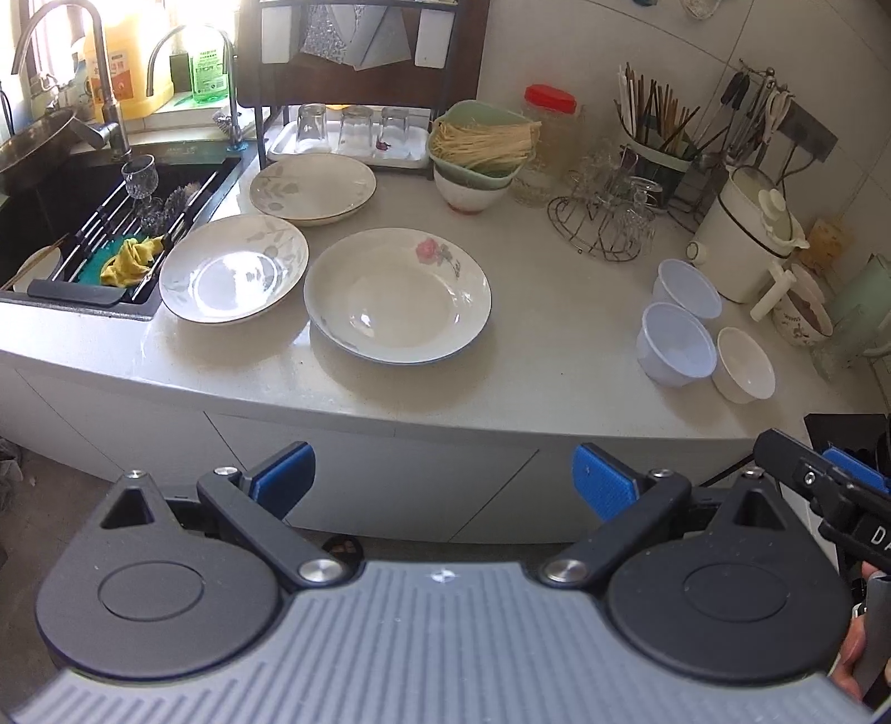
<question>How far away from the viewer does the white bowl seen at (675,350) sit, in inches? Answer in JSON.</question>
<answer>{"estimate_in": 19.7}</answer>
<question>The rose-patterned plate seen at (394,295) less wide than 20 inches? Answer in JSON.</question>
<answer>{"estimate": true}</answer>
<question>How far away does the leaf-patterned plate seen at (230,267) sit from the point where this was shot, in inches? Answer in JSON.</question>
<answer>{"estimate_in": 18.3}</answer>
